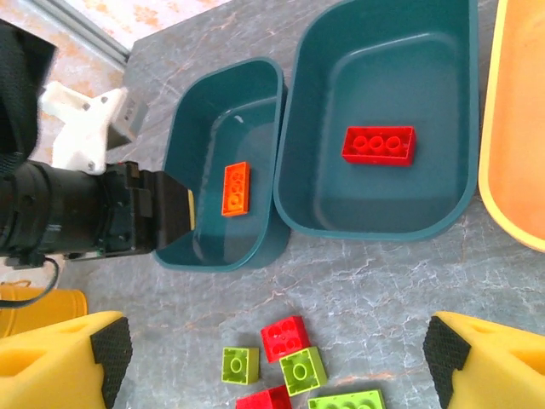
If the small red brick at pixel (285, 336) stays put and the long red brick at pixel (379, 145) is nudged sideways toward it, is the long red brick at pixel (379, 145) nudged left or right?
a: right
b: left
b
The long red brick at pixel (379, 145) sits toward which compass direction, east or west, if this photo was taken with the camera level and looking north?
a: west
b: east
b
